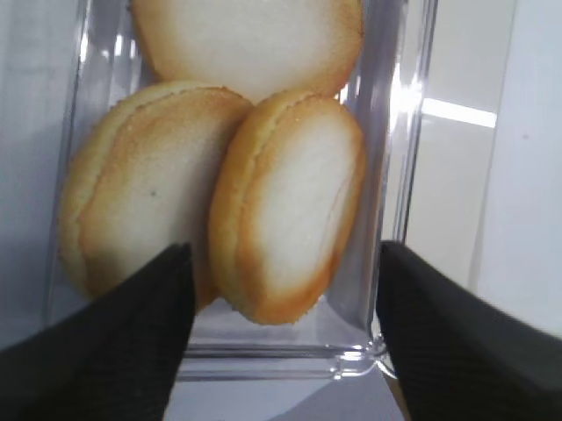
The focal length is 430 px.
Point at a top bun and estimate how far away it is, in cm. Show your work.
Position in the image: (260, 48)
Edges: (143, 51), (359, 51)
Apparent size = 359 - 143 = 216 px
Real size ≈ 9.4 cm
Distance = focal length · real size / apparent size = 430 · 9.4 / 216 = 18.7 cm
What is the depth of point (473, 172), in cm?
24.9
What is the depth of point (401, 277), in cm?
10.0
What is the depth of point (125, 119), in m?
0.137
